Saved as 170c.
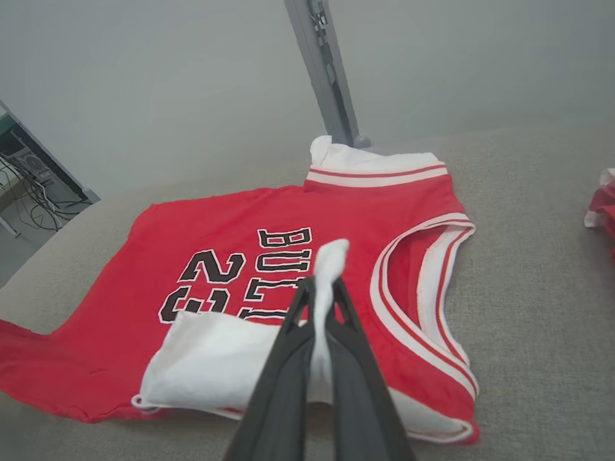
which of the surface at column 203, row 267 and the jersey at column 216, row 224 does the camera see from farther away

The jersey at column 216, row 224

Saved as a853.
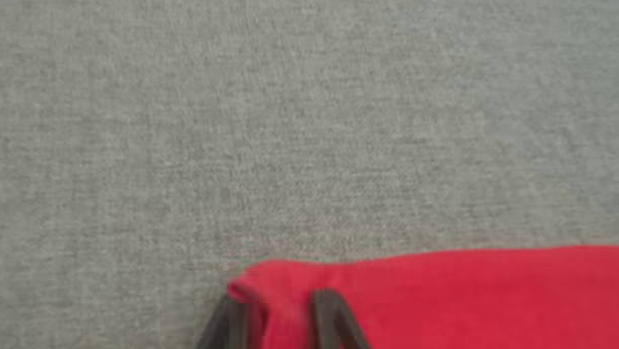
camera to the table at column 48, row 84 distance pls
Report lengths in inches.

4.9 inches

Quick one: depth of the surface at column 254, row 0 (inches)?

6.2 inches

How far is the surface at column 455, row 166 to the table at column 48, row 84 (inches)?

4.1 inches

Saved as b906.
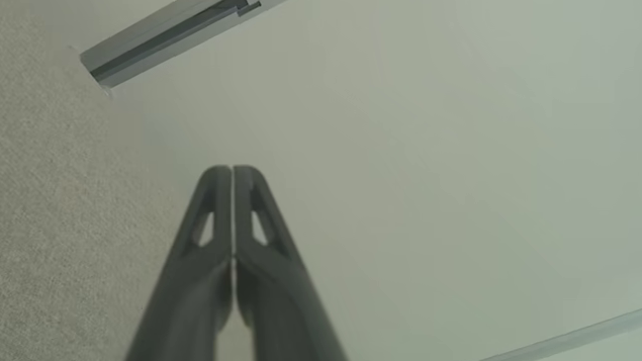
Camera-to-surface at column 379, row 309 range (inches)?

42.0 inches

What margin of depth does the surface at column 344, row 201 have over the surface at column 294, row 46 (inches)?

7.0 inches

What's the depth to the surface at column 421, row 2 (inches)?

27.8 inches

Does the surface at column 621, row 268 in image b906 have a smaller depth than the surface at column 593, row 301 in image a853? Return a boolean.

False

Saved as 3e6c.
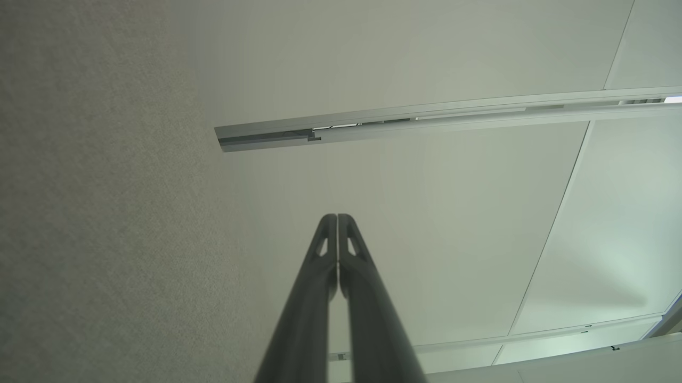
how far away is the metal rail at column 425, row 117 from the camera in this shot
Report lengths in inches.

26.1 inches

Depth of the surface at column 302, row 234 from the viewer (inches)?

32.2 inches

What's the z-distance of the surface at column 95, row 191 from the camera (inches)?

5.8 inches

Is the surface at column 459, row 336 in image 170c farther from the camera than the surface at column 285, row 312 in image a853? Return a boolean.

True

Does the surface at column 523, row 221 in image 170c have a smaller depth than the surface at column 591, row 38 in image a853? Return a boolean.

False

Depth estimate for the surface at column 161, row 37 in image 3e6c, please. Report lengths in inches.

9.1 inches

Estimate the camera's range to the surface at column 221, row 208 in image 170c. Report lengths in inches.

16.3 inches

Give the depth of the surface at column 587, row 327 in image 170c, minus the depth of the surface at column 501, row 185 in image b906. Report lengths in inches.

-29.3 inches

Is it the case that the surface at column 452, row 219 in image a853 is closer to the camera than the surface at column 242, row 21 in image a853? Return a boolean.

True

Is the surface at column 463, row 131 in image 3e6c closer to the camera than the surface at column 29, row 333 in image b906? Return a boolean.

False

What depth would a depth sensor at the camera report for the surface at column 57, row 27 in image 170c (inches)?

29.4 inches

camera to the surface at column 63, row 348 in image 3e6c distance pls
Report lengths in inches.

4.8 inches

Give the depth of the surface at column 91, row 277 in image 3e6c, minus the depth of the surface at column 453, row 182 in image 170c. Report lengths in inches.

-7.1 inches

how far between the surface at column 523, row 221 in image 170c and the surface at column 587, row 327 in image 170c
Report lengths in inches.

3.9 inches

